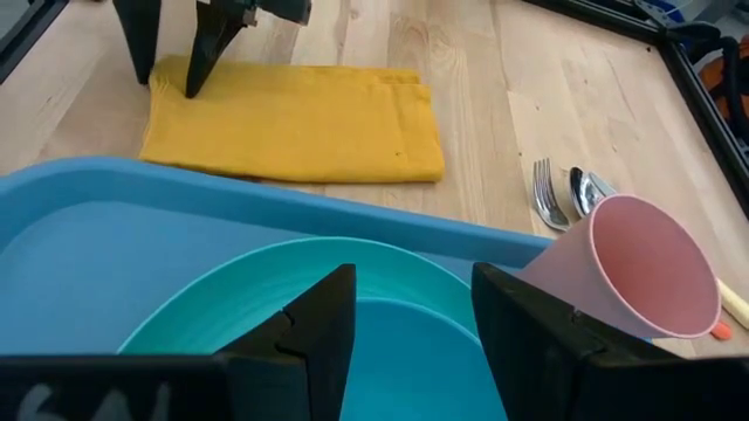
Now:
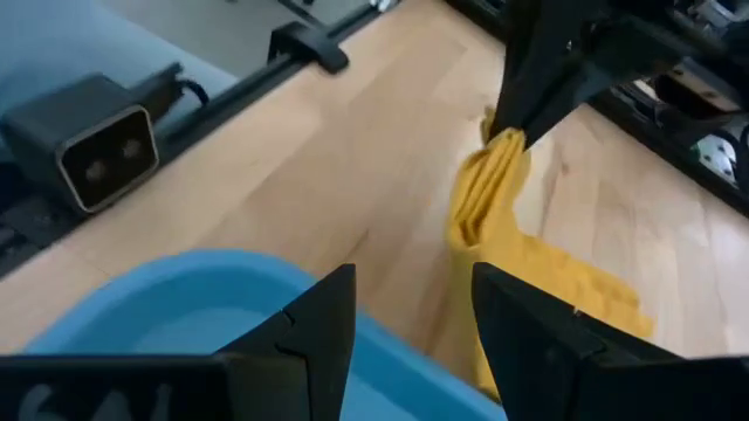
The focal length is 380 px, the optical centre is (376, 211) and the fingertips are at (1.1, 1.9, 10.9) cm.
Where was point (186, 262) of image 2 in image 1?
[24, 180]
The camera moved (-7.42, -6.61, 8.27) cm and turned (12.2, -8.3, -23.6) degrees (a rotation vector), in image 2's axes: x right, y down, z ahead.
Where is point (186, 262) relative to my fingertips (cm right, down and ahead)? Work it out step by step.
In image 1: (24, 180)
Lens distortion: small
Corrected for the turn = (24, 180) rotated by (-12.2, 8.3, 23.6) degrees = (142, 148)
Shift in y = 148 − 262 = -114 px
Pixels from centre = 148 − 211 = -63 px
Depth = (focal length × move down − pixels from centre × move ahead) / shift = (380 × (-6.61) − (-63) × 8.27) / (-114) = (-2511.8 − (-521.01)) / (-114) = -1990.79 / (-114) = 17.5 cm
Right of the camera = (x − centre x) × depth / focal length = (186 − 376) × 17.5 / 380 = -8.8 cm
Down from the camera = (y − centre y) × depth / focal length = (262 − 211) × 17.5 / 380 = 2.3 cm
Offset = (right, down, depth) − fingertips = (-8.8, 2.3, 17.5) − (1.1, 1.9, 10.9) = (-9.9, 0.4, 6.6) cm
Between the fingers? no
